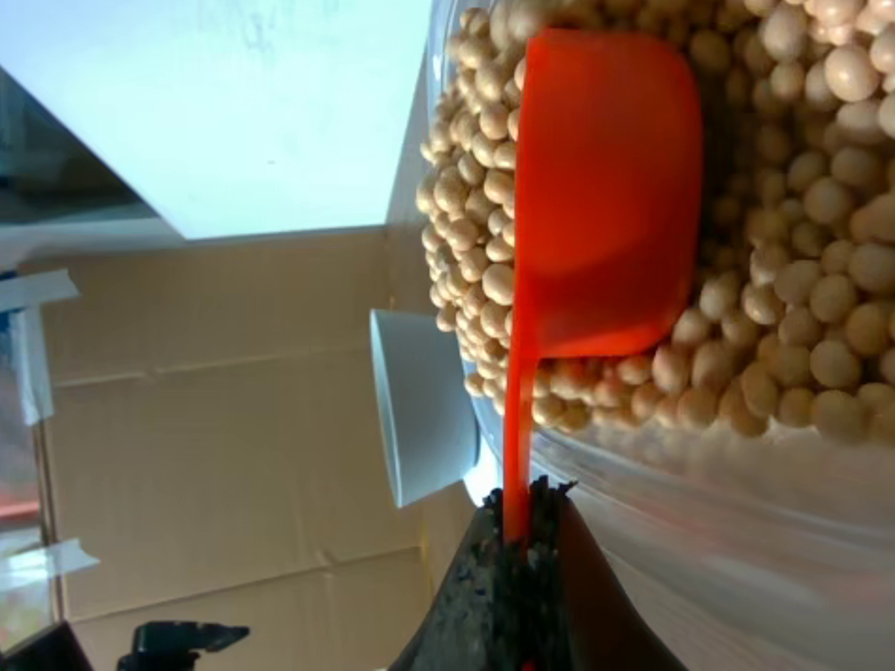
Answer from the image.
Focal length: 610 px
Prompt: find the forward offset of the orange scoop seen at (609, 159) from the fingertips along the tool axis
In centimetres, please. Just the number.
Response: 3.1

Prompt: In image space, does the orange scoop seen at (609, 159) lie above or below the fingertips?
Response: above

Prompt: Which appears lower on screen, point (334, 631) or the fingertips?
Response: point (334, 631)

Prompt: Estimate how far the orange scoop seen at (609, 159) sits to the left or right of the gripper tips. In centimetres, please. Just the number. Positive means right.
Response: 1.6

